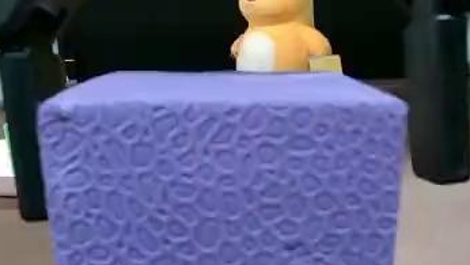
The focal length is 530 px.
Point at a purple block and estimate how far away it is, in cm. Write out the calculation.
Position in the image: (226, 204)
Endpoints: (54, 250), (394, 238)
Apparent span = sqrt((394 - 54)**2 + (250 - 238)**2) = 340 px
Real span ~ 5.5 cm
Distance = focal length * real span / apparent span = 530 * 5.5 / 340 = 8.6 cm
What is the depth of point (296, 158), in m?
0.081
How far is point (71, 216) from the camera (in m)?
0.082
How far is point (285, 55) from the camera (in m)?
0.803
